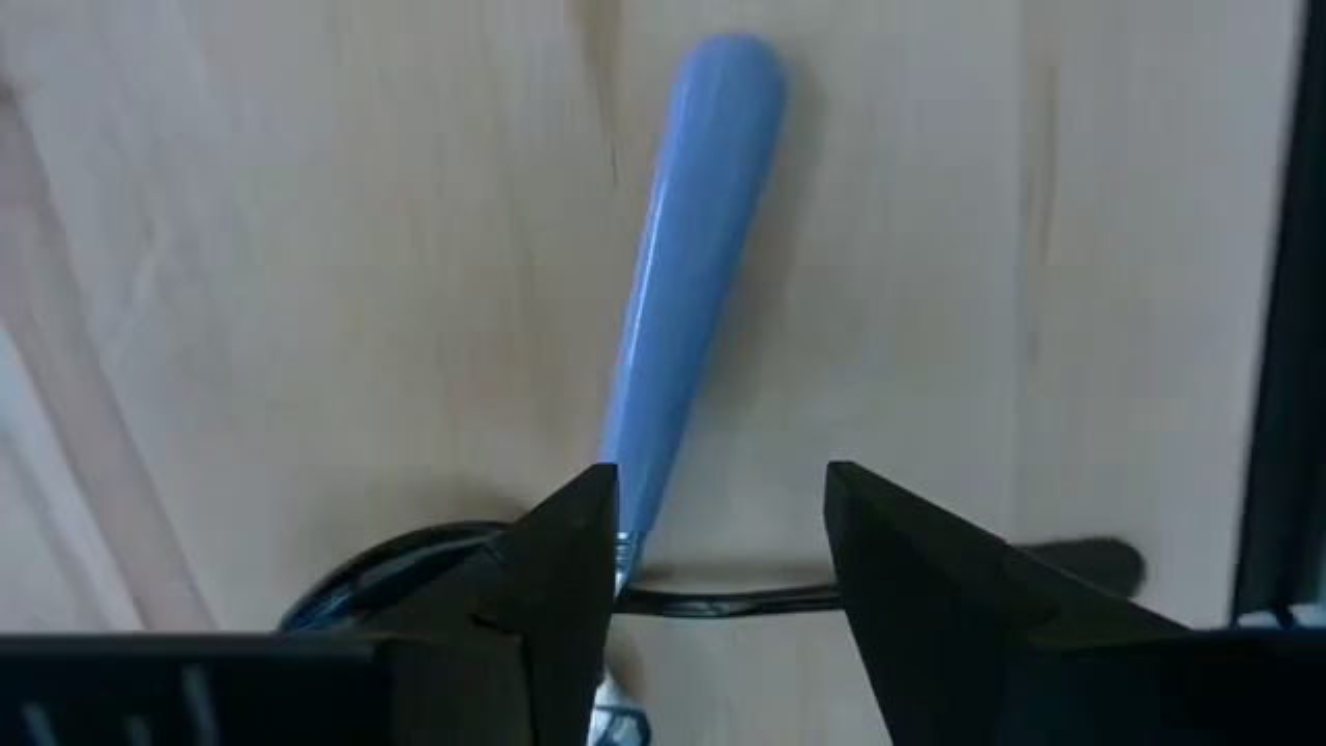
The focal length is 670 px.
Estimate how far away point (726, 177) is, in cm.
10.7
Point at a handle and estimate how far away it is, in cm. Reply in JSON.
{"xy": [719, 135], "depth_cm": 10.5}
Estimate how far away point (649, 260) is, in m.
0.111
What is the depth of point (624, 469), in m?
0.120
